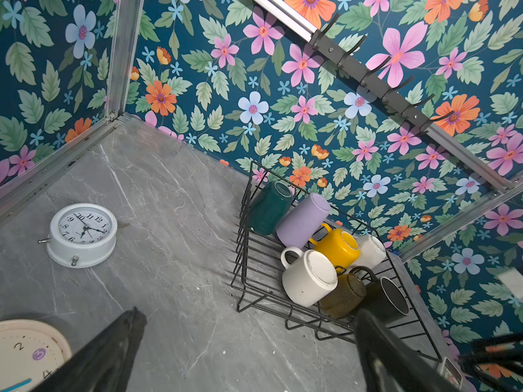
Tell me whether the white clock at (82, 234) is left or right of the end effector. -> Left for the white clock at (82, 234).
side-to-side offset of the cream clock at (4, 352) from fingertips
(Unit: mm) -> It's 244 mm left.
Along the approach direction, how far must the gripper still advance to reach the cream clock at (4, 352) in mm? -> Approx. 73 mm.
